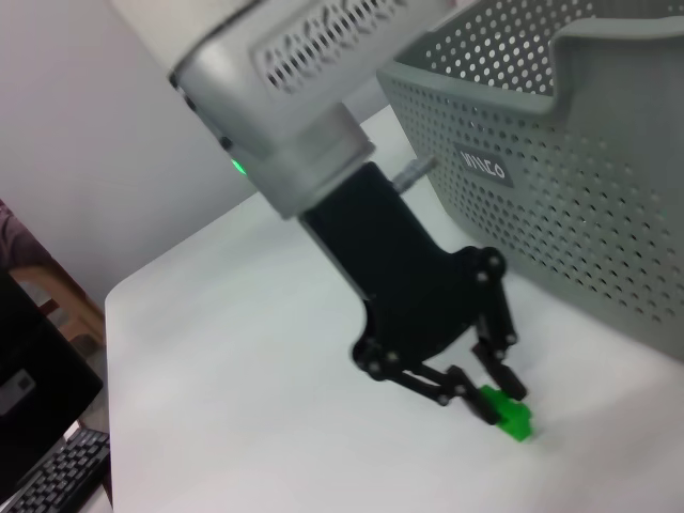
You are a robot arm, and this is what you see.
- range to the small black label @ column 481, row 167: 37.4 centimeters
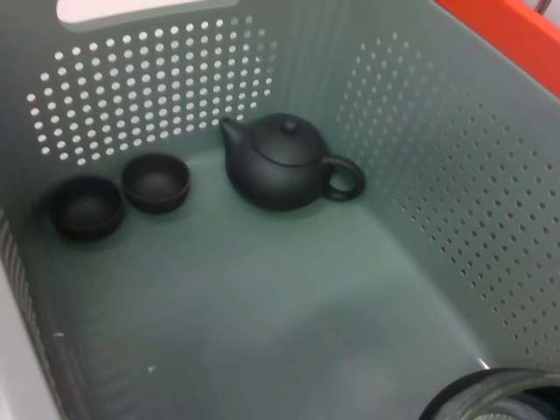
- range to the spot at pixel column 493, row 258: 33.3 centimeters
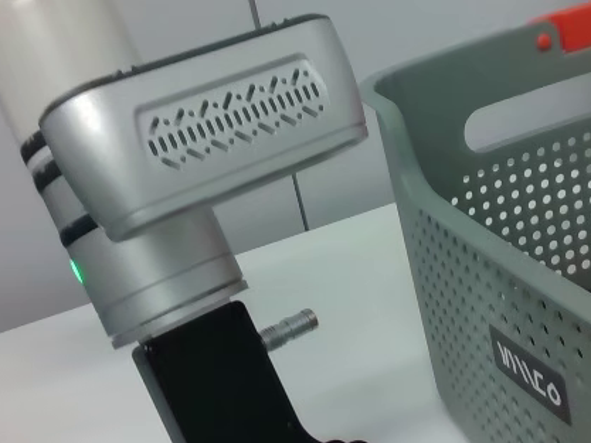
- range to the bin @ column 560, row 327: 29.8 centimeters
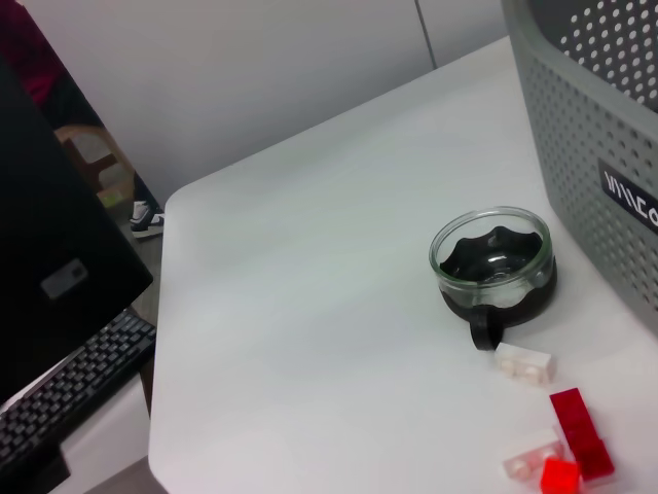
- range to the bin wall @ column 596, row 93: 27.5 centimeters
